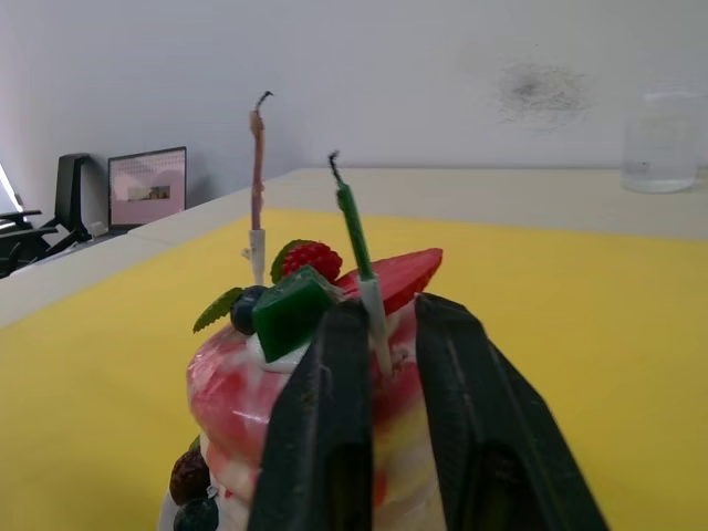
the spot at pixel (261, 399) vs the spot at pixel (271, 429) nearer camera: The spot at pixel (271, 429)
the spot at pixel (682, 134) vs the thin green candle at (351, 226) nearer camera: The thin green candle at (351, 226)
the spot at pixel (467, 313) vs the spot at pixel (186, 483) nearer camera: The spot at pixel (467, 313)
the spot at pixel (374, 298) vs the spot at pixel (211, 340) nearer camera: The spot at pixel (374, 298)
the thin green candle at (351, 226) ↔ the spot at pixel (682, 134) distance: 50.5 cm
